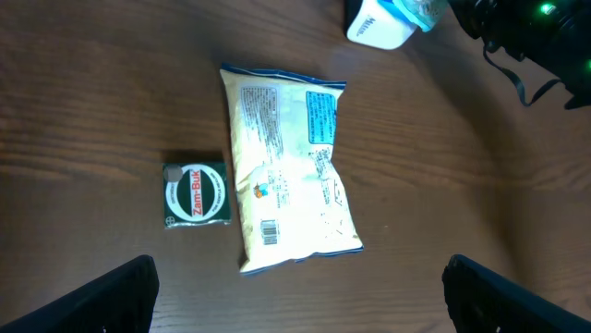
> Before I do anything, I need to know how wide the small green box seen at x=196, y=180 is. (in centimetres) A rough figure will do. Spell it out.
six centimetres
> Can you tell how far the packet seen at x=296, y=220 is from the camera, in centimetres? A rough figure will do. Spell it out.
thirty centimetres
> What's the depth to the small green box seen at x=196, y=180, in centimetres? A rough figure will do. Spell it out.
thirty centimetres
